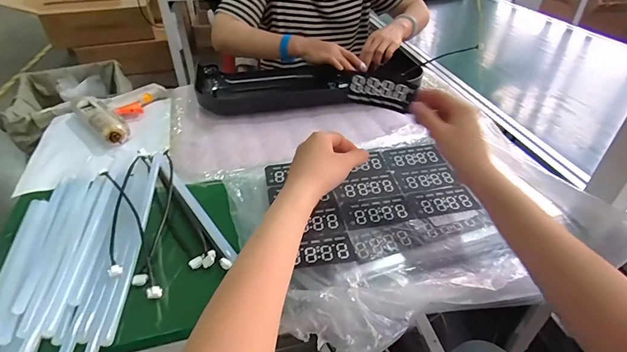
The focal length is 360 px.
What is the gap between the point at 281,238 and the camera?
0.343m

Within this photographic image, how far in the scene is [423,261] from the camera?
1.386 feet

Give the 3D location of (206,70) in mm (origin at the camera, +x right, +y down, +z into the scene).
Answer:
(-243, -240, 828)

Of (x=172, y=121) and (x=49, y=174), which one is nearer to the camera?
(x=49, y=174)

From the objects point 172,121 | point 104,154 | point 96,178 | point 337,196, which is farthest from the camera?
point 172,121

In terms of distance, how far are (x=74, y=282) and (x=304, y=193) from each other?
279mm

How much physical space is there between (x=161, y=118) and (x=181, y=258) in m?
0.357

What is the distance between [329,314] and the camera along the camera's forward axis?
0.352m

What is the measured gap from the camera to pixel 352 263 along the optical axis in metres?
0.420

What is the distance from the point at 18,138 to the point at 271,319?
4.884ft

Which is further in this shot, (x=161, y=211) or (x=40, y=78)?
(x=40, y=78)

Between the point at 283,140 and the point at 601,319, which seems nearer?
the point at 601,319

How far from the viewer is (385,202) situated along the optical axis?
50.3cm

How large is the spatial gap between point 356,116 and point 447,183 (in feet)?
0.749

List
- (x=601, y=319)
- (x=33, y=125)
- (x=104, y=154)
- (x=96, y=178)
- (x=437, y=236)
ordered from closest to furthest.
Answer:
1. (x=601, y=319)
2. (x=437, y=236)
3. (x=96, y=178)
4. (x=104, y=154)
5. (x=33, y=125)

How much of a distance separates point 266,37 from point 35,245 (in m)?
0.615

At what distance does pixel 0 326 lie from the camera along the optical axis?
0.371 meters

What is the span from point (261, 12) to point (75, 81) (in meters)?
1.211

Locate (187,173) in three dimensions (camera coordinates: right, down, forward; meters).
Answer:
(-0.197, -0.005, 0.576)

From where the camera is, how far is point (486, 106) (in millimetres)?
742

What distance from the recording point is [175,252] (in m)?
0.460

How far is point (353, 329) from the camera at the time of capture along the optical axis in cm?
34.8

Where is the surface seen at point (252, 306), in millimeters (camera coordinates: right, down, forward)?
(-51, 110, 311)
